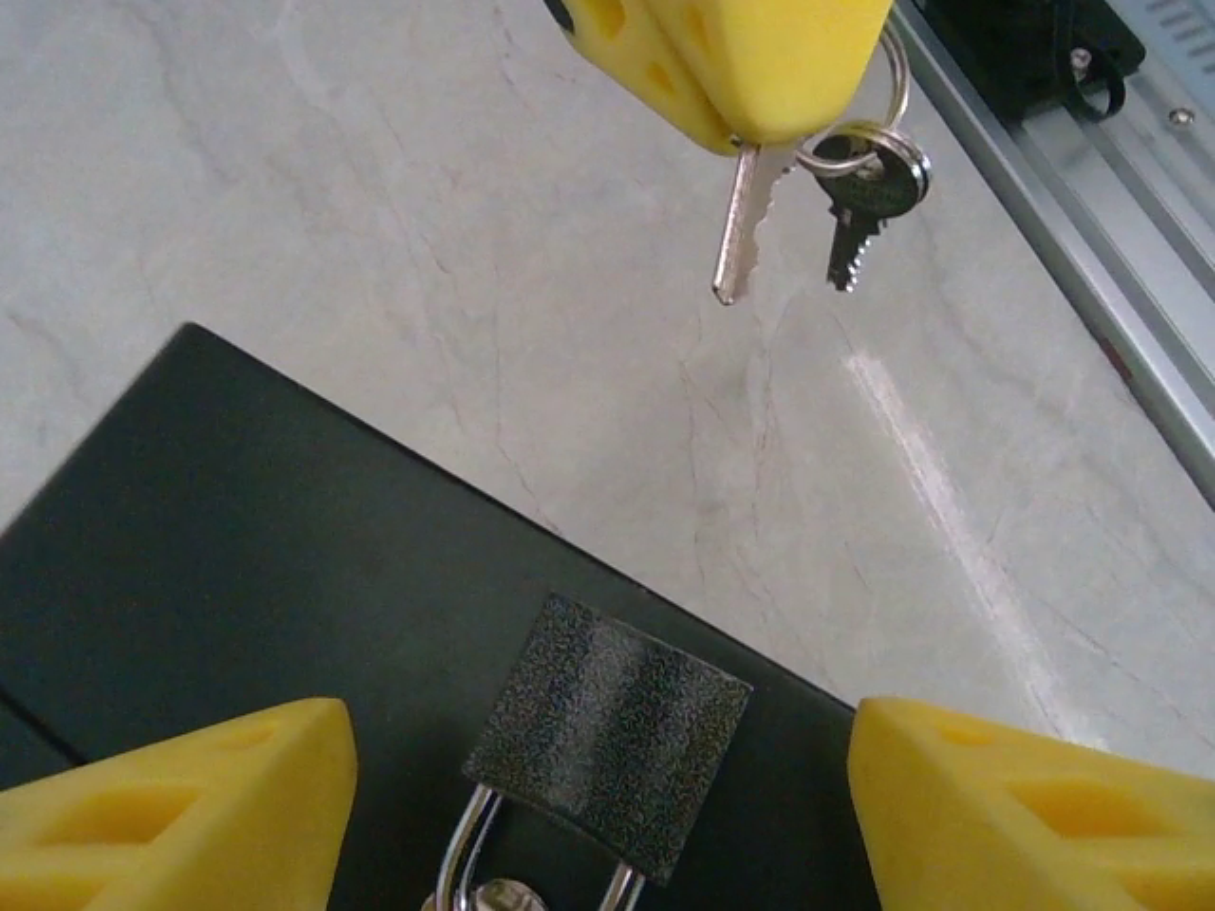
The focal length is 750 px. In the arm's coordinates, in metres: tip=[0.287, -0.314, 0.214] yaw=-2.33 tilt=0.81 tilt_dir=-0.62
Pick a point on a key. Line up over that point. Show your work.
Key: pixel (737, 226)
Spot straight below the gripper: (609, 739)
Error right in the image ≈ 0.019 m
Error up in the image ≈ 0.057 m
Image right, in the arm's axes = (cos(yaw), sin(yaw)) = (cos(-2.33), sin(-2.33)) = (-0.688, -0.725)
Image up, in the arm's axes = (-sin(yaw), cos(yaw)) = (0.725, -0.688)
Move = error right × image right + error up × image up = 0.019 × (-0.688, -0.725) + 0.057 × (0.725, -0.688) = (0.028, -0.053) m
New position = tip + move = (0.287, -0.314) + (0.028, -0.053) = (0.315, -0.367) m
Distance to move = √(0.028² + (-0.053)²) = 0.060 m
Lined up to begin with (within 0.02 m)? 0.060 ≥ 0.02, so no
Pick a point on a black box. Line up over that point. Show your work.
Black box: pixel (230, 532)
Spot straight below the gripper: (609, 739)
Error right in the image ≈ -0.070 m
Error up in the image ≈ 0.034 m
Image right, in the arm's axes = (cos(yaw), sin(yaw)) = (cos(-2.33), sin(-2.33)) = (-0.688, -0.725)
Image up, in the arm's axes = (-sin(yaw), cos(yaw)) = (0.725, -0.688)
Move = error right × image right + error up × image up = -0.070 × (-0.688, -0.725) + 0.034 × (0.725, -0.688) = (0.073, 0.027) m
New position = tip + move = (0.287, -0.314) + (0.073, 0.027) = (0.360, -0.287) m
Distance to move = √(0.073² + 0.027²) = 0.078 m
Lined up to begin with (within 0.02 m)? 0.078 ≥ 0.02, so no
